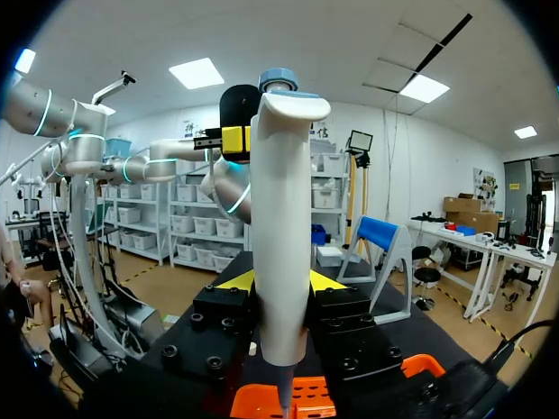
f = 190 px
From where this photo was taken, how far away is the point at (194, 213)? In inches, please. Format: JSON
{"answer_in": 112.0}
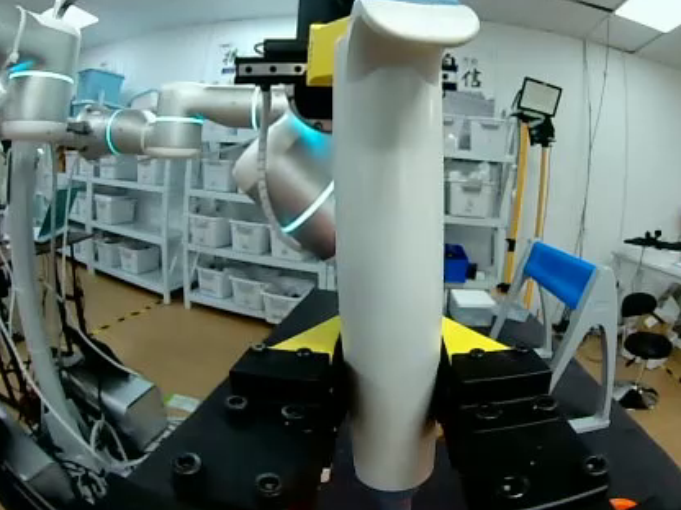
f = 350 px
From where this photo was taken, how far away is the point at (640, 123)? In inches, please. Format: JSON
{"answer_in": 81.4}
